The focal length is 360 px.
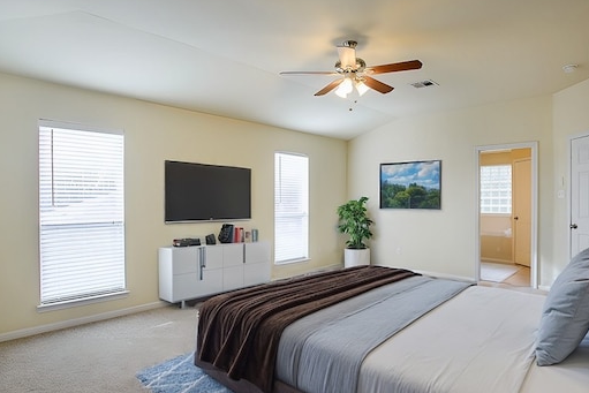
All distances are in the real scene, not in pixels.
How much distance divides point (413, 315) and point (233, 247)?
127 inches

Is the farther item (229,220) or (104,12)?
(229,220)

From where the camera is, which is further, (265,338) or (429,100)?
(429,100)

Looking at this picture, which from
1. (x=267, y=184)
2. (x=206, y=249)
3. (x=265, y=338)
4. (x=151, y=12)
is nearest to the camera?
(x=265, y=338)

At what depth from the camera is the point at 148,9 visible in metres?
3.00

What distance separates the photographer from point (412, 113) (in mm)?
6113

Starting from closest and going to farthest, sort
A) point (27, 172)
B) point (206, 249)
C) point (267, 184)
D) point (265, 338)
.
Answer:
point (265, 338) → point (27, 172) → point (206, 249) → point (267, 184)

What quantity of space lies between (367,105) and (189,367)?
4.47 metres

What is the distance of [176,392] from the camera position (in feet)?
8.10

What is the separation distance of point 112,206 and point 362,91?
308cm

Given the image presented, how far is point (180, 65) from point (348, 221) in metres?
3.96

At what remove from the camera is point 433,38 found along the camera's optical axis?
132 inches

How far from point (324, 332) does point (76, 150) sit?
3.48 m

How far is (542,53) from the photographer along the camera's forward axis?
360cm

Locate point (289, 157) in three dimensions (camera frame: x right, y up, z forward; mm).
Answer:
(-59, 668, 6332)

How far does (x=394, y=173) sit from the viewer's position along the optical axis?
650 cm

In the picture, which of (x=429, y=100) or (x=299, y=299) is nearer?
(x=299, y=299)

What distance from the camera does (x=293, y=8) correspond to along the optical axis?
293cm

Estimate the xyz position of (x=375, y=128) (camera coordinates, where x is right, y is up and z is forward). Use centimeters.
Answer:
(154, 127, 680)

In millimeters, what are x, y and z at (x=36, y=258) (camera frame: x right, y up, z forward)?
(-2559, -631, 3777)

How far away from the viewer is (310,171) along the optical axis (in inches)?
259

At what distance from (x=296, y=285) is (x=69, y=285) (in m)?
2.63

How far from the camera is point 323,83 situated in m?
4.71
